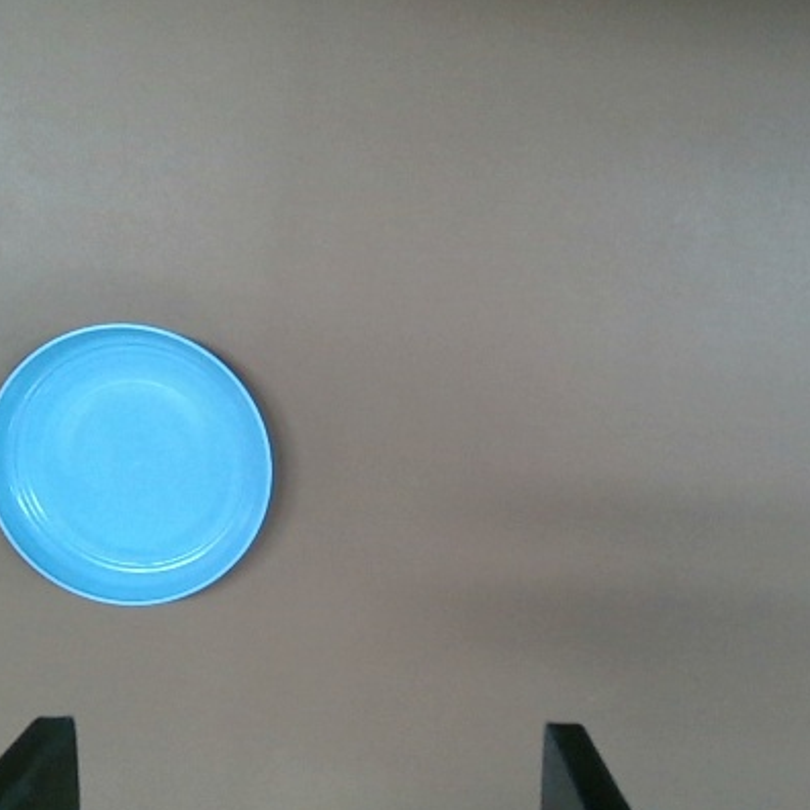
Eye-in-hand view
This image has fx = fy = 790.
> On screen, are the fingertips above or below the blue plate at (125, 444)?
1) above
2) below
2) below
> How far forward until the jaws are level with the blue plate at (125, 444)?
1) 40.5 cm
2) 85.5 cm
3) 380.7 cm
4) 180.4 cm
1) 40.5 cm
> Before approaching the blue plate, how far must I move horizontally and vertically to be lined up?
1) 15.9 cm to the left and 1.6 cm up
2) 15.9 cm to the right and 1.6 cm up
1) 15.9 cm to the left and 1.6 cm up
